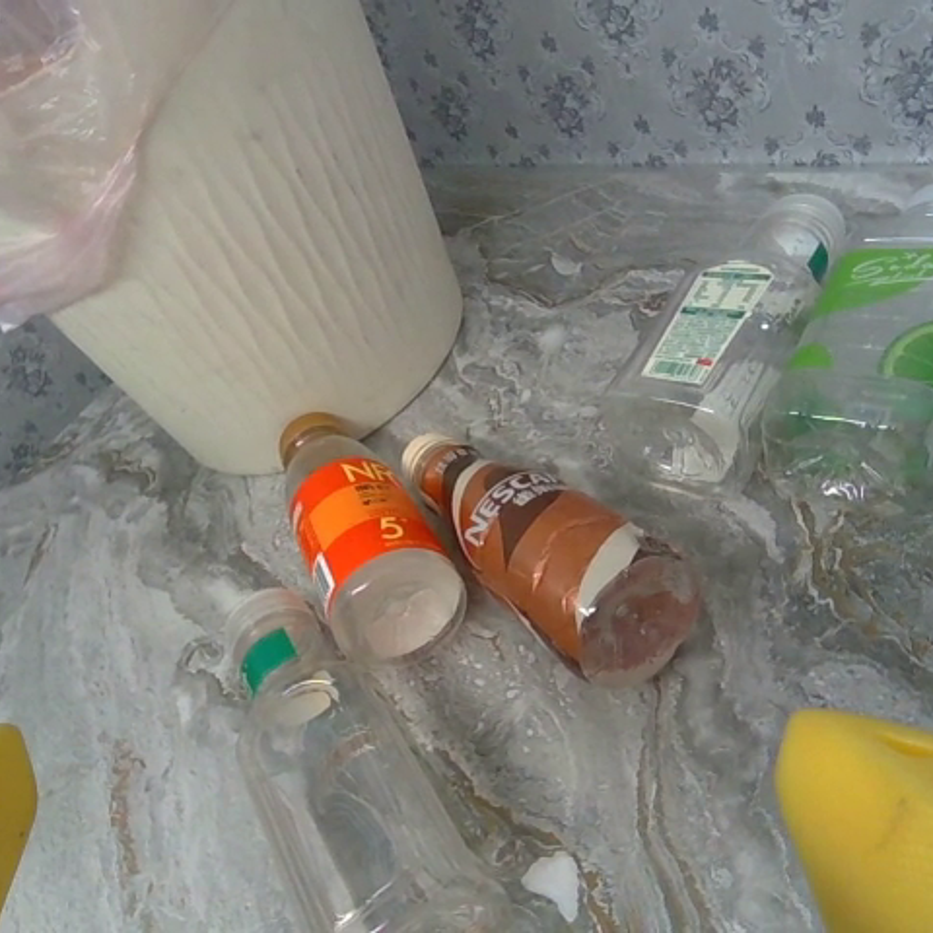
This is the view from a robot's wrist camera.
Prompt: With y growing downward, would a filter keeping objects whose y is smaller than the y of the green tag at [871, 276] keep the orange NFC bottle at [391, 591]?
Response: no

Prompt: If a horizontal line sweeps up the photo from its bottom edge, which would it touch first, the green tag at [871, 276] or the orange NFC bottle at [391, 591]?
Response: the orange NFC bottle

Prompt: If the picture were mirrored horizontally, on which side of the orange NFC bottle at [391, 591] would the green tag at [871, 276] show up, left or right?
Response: left

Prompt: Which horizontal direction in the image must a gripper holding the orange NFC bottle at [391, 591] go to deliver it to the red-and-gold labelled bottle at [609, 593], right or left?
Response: right

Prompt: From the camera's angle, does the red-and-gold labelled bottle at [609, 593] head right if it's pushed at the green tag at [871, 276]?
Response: yes

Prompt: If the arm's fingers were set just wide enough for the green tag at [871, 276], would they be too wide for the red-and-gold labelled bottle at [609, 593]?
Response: no

